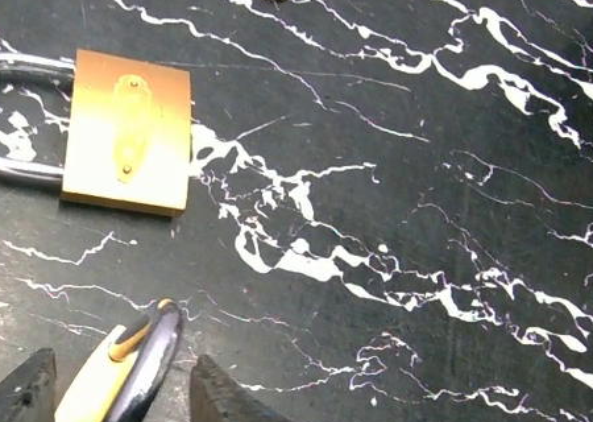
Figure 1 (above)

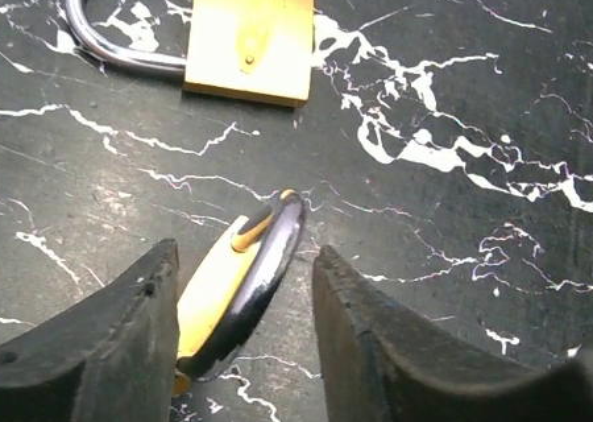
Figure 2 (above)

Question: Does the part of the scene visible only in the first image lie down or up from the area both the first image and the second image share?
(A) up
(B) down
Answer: A

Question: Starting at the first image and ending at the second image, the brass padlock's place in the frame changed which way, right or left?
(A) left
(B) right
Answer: B

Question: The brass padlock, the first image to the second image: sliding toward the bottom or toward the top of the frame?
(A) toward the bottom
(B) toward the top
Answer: B

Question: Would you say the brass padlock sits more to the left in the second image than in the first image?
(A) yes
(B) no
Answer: B

